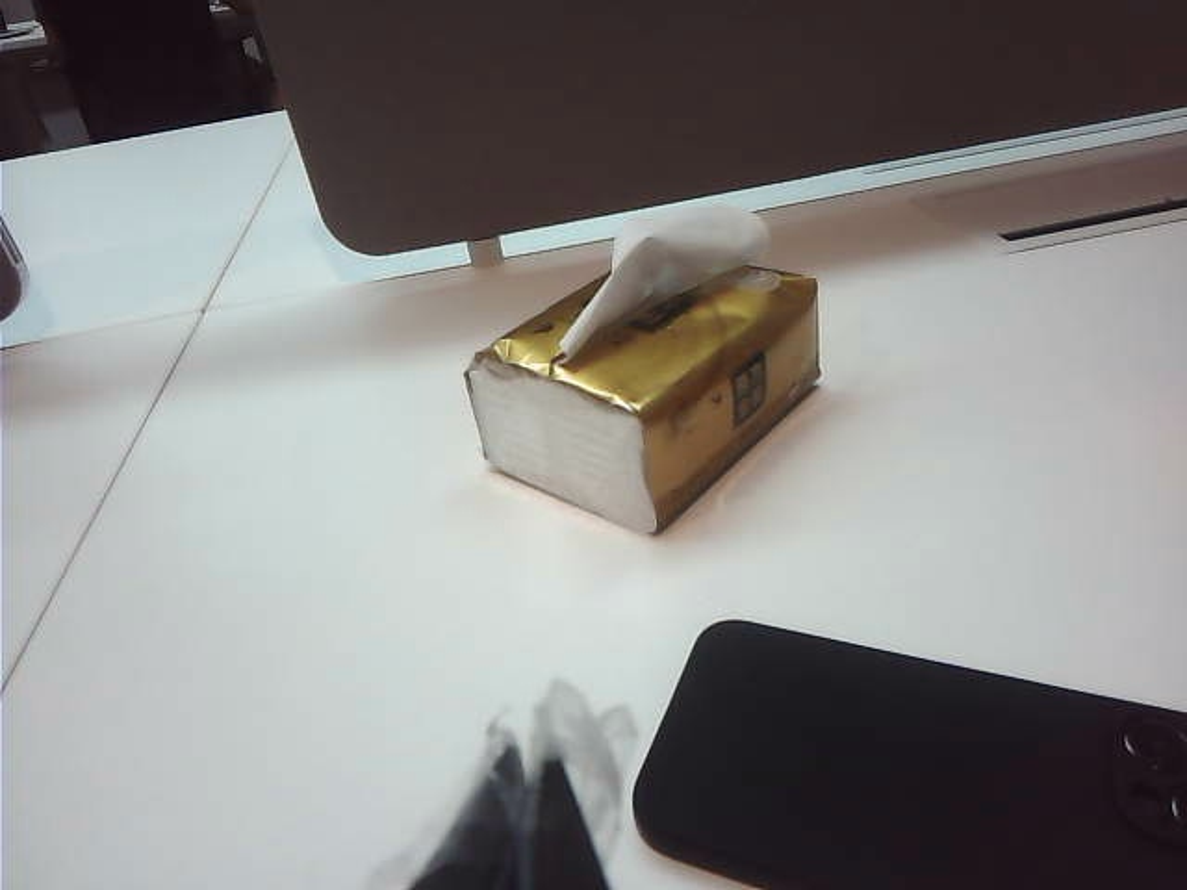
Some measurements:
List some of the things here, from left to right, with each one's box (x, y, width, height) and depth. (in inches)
- black smartphone: [0, 217, 28, 104]; 21.6 in
- dark desk divider panel: [256, 0, 931, 252]; 21.1 in
- gold tissue pack: [466, 267, 354, 265]; 12.1 in
- black smartphone: [634, 621, 553, 269]; 9.2 in

